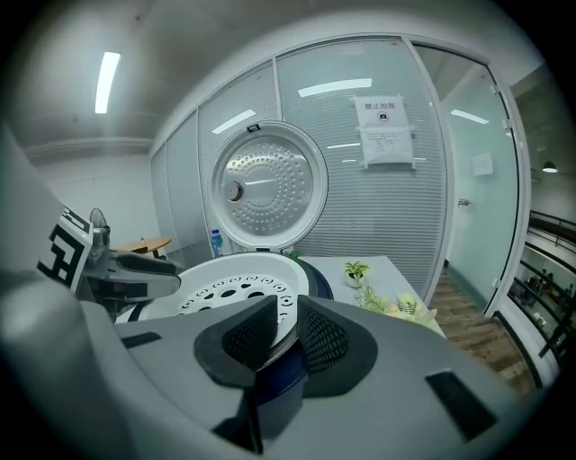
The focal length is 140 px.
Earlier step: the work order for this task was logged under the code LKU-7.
- How far into the scene is point x=369, y=115, counting from the camera, in cm? Just the number.
= 63.4
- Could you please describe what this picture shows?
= A wide-angle view past a gripper's dark jaws shows an open round cooker with a white perforated tray inside, standing in a room with glass partitions and a glass door.
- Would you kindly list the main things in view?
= Gripper jaws, open cooker, perforated tray, plants, bottle, glass partitions, paper notices, ceiling lights.
- The point located at x=224, y=284 and point x=350, y=111: distance, in cm? Just the number.
= 115.8
- I'd like to know which is nearer the camera: the point located at x=224, y=284 or point x=283, y=107.
= point located at x=224, y=284
- How far from the camera would you say point x=295, y=112 is, in cm? Just the number.
= 82.4
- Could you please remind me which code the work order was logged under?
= The work order was logged under the code LKU-7.
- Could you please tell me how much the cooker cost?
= Sorry, the photo can't tell me that.
